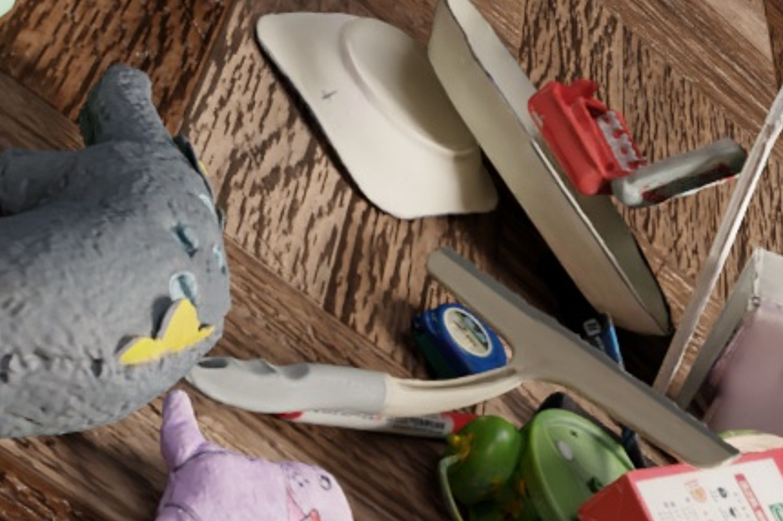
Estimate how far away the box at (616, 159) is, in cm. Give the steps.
Endpoints: (531, 96), (729, 179)
True span ≈ 14.1 cm
Span in the image = √((729 − 531)² + (179 − 96)²) = 215 px
Focal length ≈ 1670 px
Depth = focal length × true span ÷ span in the image = 1670 × 14.1 ÷ 215 = 109.5 cm
